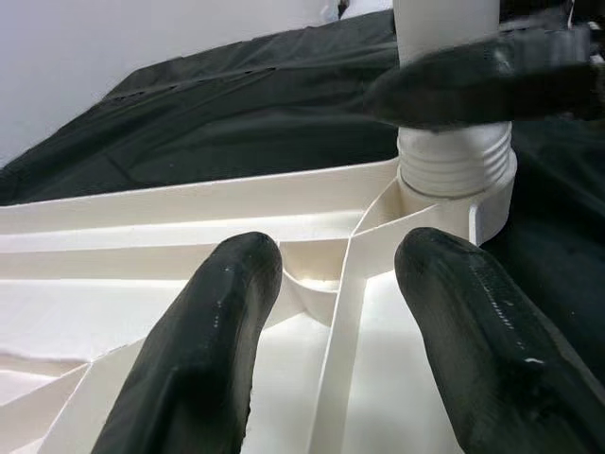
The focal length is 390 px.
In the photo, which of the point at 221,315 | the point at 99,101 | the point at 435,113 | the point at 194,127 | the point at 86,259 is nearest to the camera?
the point at 221,315

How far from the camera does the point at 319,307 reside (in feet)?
0.563

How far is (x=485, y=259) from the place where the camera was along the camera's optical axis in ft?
0.238

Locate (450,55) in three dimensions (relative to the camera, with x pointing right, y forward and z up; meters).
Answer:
(0.040, 0.107, 0.047)

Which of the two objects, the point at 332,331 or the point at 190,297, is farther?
the point at 332,331

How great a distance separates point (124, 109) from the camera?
46.4 cm

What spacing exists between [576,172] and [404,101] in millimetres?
134

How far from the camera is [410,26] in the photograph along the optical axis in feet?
0.412

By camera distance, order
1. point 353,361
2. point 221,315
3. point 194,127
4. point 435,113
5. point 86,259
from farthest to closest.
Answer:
point 194,127
point 86,259
point 353,361
point 435,113
point 221,315

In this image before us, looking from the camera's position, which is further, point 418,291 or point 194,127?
point 194,127

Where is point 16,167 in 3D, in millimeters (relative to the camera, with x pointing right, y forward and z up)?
(-324, 423, 60)

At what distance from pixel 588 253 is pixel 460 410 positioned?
0.139 meters

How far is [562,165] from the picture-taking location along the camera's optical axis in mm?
202

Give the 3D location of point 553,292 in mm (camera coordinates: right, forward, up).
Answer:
(105, 161, -30)

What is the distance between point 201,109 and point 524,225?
0.321 metres

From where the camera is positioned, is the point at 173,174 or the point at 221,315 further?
the point at 173,174

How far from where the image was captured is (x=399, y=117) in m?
0.126

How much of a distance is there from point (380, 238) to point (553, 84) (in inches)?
3.48

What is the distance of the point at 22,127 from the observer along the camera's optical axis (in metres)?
0.462

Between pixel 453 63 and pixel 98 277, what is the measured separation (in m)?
0.250

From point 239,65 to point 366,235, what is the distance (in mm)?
360

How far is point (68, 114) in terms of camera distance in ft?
1.678

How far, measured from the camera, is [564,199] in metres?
0.189
